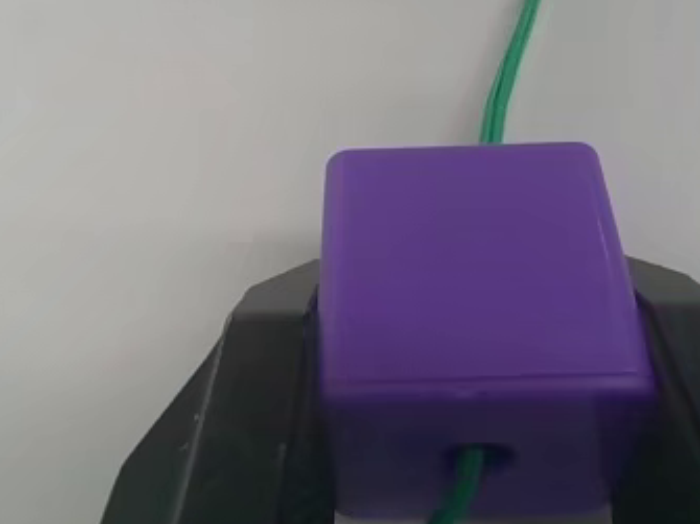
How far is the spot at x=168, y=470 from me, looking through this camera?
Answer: Approximately 6.4 cm.
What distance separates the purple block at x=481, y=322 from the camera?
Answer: Approximately 7.2 cm.
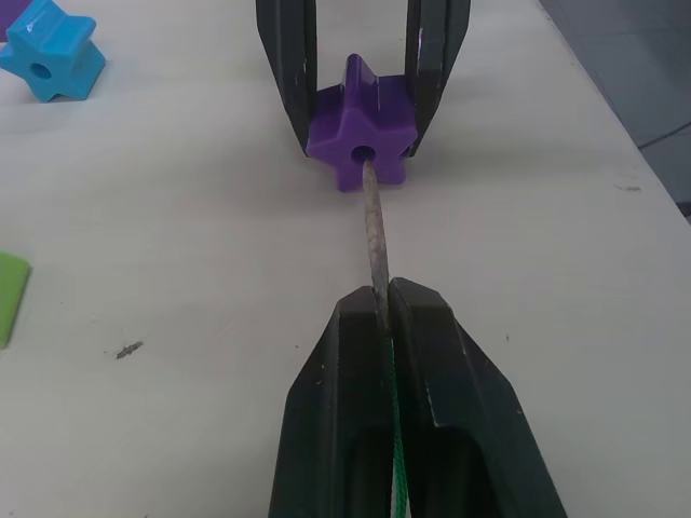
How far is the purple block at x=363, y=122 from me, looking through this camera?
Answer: Approximately 12.1 cm.
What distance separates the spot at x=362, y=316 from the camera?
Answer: Approximately 7.7 cm.
